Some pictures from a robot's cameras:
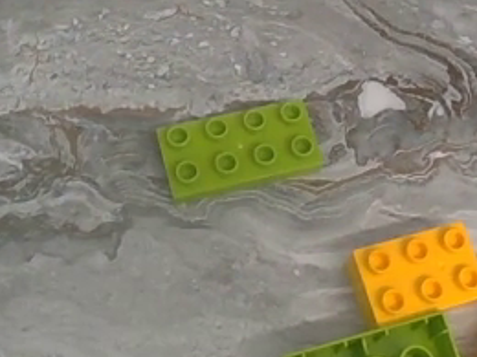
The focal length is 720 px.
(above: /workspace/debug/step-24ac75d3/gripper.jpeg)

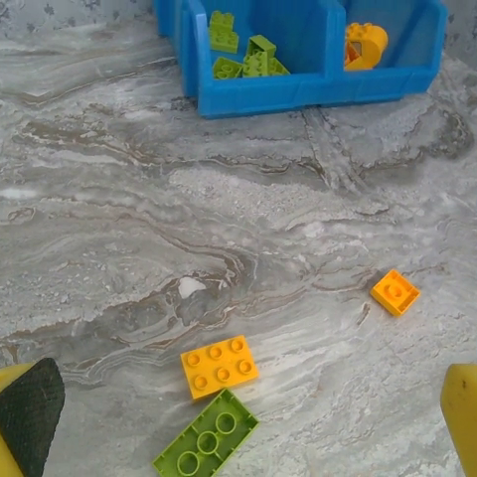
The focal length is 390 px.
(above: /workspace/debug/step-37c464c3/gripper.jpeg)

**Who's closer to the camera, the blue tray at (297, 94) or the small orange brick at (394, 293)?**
the small orange brick

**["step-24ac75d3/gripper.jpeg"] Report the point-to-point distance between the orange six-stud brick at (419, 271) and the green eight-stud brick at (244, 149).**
8.6 centimetres

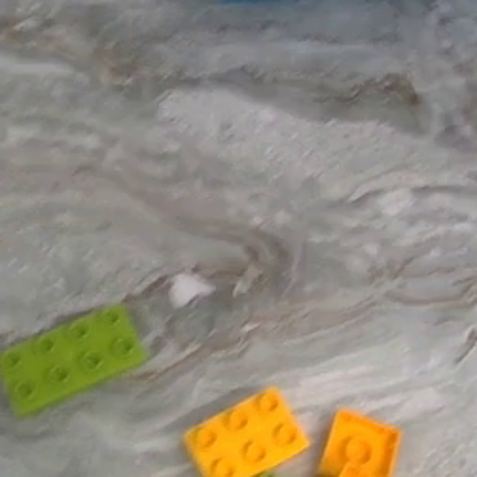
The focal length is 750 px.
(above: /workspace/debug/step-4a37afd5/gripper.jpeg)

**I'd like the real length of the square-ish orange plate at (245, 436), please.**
4.9 centimetres

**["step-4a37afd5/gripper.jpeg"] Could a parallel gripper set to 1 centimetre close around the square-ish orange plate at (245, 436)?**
no

